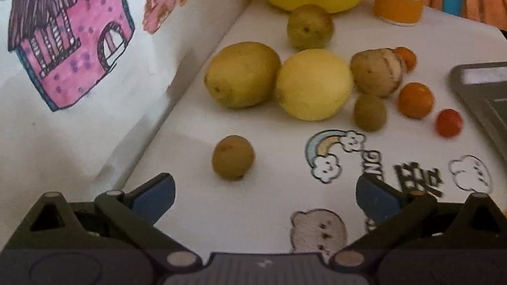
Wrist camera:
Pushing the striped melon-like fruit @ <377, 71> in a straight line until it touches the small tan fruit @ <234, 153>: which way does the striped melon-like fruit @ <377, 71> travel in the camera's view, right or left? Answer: Left.
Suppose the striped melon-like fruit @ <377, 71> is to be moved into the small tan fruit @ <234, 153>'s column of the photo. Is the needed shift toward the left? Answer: Yes.
